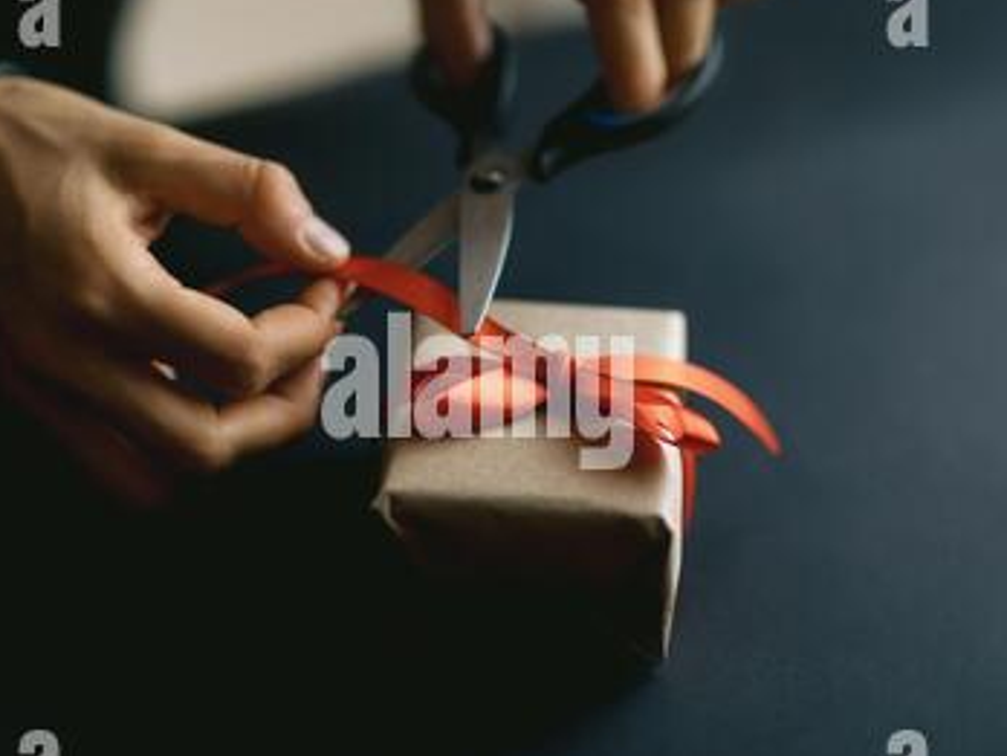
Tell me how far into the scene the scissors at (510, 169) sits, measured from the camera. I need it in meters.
0.612 meters
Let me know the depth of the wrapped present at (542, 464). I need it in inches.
21.9 inches
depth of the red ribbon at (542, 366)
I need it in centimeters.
56.7 centimeters
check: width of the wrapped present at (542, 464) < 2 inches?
no
